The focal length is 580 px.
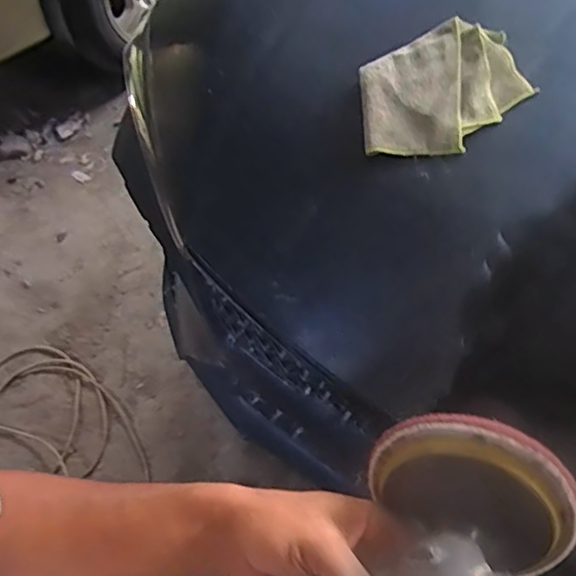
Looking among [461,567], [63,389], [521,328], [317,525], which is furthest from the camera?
[63,389]

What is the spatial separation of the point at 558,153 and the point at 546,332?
0.215 m

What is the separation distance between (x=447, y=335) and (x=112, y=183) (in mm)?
1568

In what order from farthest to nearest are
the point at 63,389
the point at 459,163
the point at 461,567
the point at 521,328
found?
the point at 63,389 → the point at 459,163 → the point at 521,328 → the point at 461,567

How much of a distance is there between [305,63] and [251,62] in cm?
8.1

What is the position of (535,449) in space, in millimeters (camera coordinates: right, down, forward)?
(142, 92, 310)

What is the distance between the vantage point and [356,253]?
713 millimetres

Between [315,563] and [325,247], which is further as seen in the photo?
[325,247]

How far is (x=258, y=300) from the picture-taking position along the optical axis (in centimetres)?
77.5

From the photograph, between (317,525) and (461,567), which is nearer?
(461,567)

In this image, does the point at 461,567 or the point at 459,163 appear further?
the point at 459,163

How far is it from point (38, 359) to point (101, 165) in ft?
2.209

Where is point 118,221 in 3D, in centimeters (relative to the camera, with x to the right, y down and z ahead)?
(-50.4, -18.6, 189.7)

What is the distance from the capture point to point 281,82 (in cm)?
86.6

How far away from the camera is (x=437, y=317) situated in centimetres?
68.6

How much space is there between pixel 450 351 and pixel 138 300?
127.3 cm

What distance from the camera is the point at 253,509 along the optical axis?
0.355m

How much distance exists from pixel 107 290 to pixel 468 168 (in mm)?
1333

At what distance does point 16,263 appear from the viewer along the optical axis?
6.127ft

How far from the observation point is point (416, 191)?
712 mm

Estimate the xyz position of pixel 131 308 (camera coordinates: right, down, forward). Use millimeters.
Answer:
(-447, 70, 1771)

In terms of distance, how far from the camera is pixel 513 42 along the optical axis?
2.521ft

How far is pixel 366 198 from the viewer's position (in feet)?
2.406
